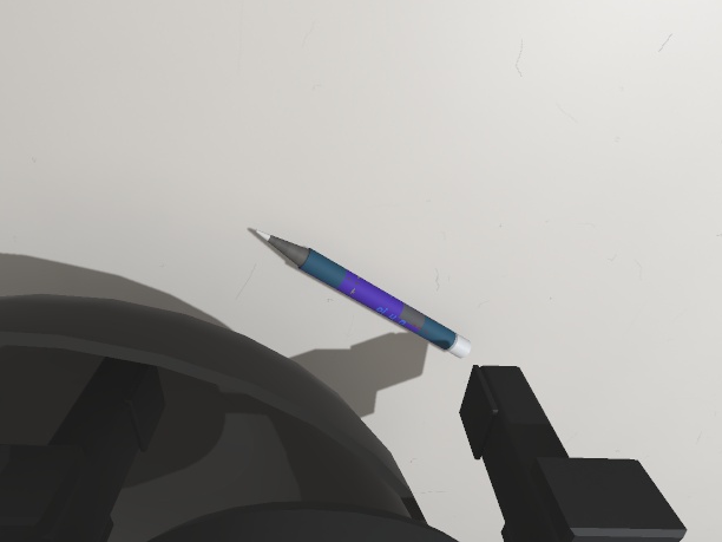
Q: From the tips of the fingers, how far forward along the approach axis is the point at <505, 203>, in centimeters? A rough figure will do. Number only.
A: 3
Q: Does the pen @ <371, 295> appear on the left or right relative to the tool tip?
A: right
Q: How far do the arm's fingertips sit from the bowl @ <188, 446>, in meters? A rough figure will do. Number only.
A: 0.08
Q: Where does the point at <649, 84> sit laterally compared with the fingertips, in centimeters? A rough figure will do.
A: right by 9
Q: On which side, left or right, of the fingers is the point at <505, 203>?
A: right
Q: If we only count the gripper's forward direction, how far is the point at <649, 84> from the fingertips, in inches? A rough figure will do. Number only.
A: 1
